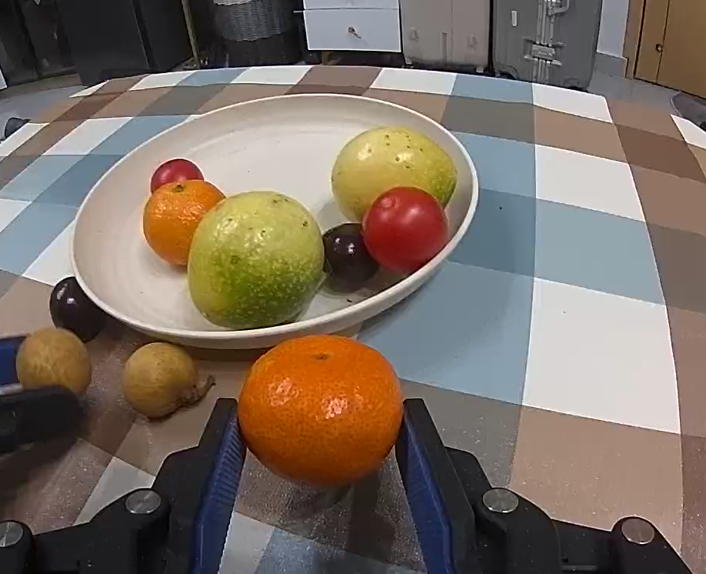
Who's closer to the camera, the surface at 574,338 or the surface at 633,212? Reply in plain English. Pretty sure it's the surface at 574,338.
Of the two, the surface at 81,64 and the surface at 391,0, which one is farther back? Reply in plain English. The surface at 81,64, it's more distant.
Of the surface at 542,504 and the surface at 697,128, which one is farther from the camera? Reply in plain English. The surface at 697,128 sits farther back.
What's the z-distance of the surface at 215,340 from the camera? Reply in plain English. Its depth is about 0.168 meters.
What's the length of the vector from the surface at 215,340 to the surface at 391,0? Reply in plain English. Looks like 1.773 meters.
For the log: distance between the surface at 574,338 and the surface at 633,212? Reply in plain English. Just about 0.120 meters.
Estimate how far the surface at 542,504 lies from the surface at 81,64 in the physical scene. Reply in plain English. Somewhere around 2.688 meters.
